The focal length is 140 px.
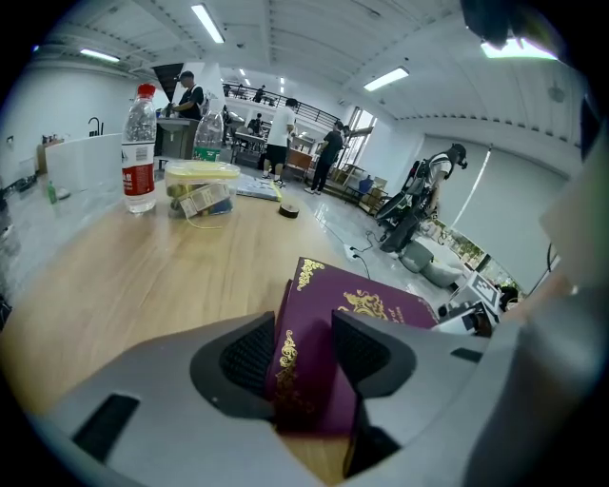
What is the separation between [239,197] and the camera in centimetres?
36.4

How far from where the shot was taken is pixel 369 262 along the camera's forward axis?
1.32m

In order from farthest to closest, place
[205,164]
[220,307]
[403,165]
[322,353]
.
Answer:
[403,165], [205,164], [220,307], [322,353]

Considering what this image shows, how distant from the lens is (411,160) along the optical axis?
2.77 meters

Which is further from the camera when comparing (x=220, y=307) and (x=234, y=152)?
(x=234, y=152)

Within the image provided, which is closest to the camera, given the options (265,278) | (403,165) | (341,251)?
(265,278)

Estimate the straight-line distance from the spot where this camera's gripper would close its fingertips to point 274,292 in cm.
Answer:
7.2

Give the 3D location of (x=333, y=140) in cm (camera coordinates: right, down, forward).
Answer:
(53.4, -189.9, 227.0)

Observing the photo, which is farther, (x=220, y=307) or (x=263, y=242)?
(x=263, y=242)

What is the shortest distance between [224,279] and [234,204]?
20.5 cm

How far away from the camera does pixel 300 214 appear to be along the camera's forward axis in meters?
0.41

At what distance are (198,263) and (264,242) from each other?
112 mm

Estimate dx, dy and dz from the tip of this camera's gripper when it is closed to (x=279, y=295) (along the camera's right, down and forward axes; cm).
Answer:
(-3.8, 1.0, 5.5)

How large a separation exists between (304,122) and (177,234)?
6452 mm

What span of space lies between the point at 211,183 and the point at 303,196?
237.3 centimetres

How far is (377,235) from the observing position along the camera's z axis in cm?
214.4

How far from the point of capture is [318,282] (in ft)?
0.41

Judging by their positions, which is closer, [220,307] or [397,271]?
[220,307]

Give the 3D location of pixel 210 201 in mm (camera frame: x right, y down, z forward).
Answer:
(-171, -77, 229)

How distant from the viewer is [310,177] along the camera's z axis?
12.027 ft

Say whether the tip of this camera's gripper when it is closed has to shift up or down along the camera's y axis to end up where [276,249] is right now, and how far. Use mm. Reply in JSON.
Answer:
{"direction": "up", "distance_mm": 43}

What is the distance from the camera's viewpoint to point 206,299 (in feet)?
0.41

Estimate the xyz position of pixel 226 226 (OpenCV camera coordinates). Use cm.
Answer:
(-14.0, -3.0, 23.9)

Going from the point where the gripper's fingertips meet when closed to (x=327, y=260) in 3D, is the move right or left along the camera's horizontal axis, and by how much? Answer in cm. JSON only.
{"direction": "right", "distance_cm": 3.6}

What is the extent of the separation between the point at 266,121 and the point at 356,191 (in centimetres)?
411.6

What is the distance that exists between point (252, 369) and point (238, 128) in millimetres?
5023

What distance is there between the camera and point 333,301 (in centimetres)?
11.5
